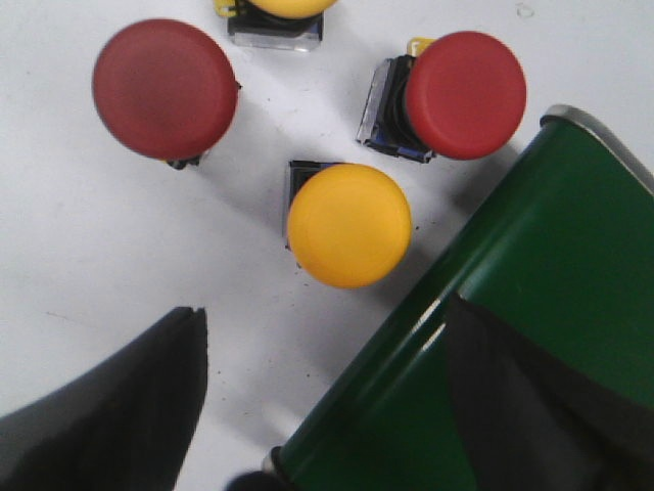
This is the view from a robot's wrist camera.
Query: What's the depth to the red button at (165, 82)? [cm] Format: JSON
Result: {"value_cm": 14}
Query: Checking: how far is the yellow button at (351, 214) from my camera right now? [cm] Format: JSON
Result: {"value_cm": 15}
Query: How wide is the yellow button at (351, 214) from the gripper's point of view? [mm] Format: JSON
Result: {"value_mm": 38}
